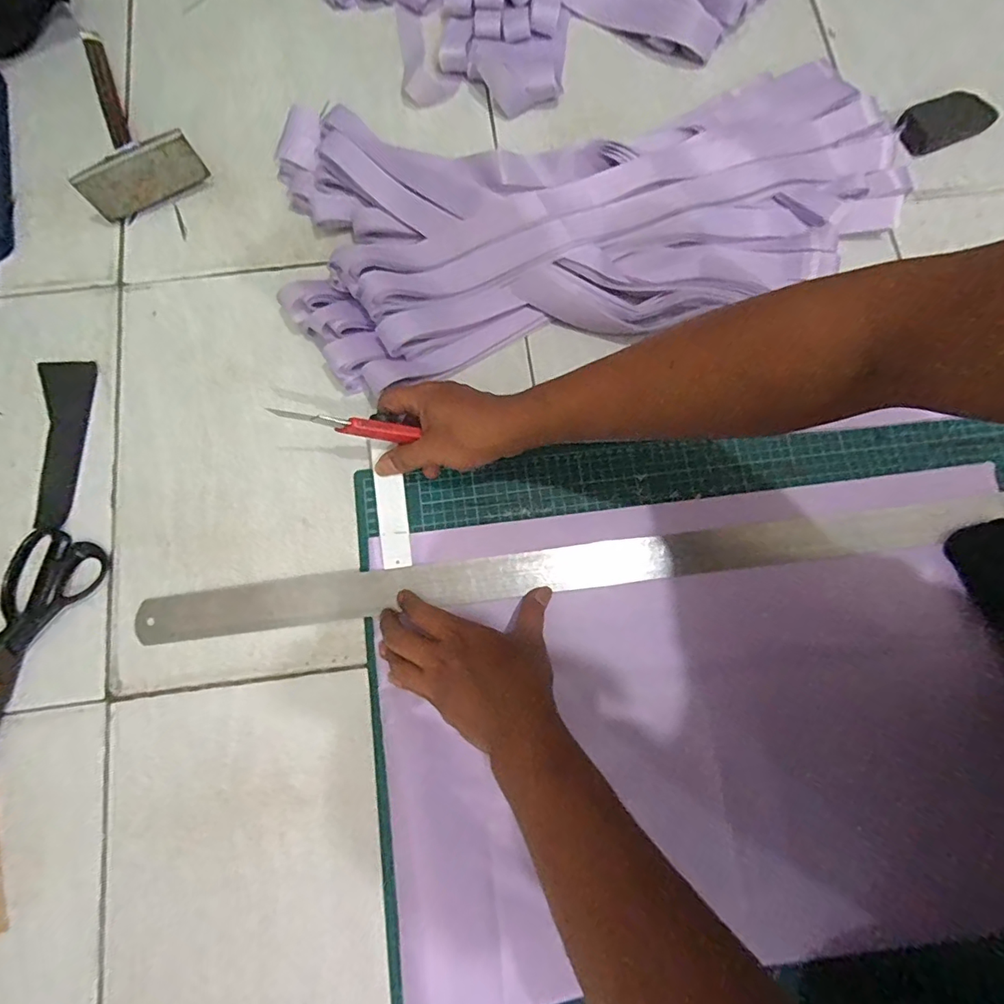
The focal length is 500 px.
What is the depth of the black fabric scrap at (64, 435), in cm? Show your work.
Edge pixels: (64, 361), (60, 528)
Actual span ≈ 15.5 cm
Span in pixels = √((64 - 60)² + (528 - 361)²) = 167 px
Depth = focal length × actual span / span in pixels = 500 × 15.5 / 167 = 46.4 cm
